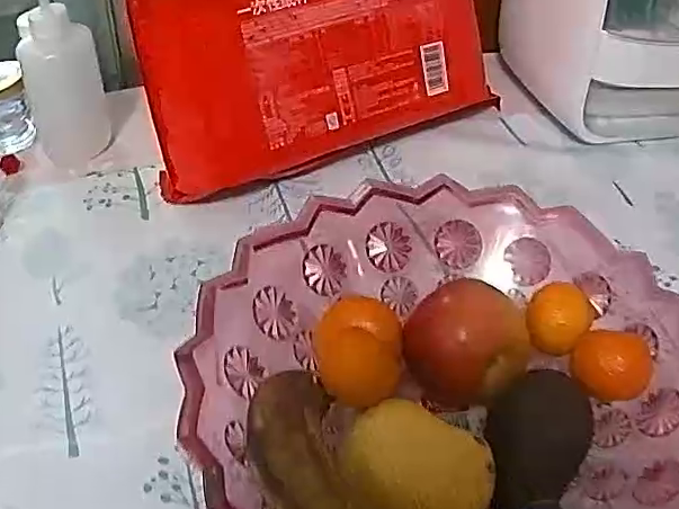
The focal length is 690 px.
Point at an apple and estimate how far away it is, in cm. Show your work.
Location: (467, 345)
Edge pixels: (419, 381), (515, 302)
Size in pixels = sqrt((515 - 419)^2 + (381 - 302)^2) = 124 px
Real size: about 6.6 cm
Depth = focal length * real size / size in pixels = 690 * 6.6 / 124 = 36.7 cm
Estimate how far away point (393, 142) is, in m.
0.54
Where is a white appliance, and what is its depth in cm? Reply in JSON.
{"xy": [624, 39], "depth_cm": 43.3}
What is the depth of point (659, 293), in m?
0.34
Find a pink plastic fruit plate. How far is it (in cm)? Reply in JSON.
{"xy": [649, 492], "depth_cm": 28.6}
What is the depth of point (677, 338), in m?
0.32
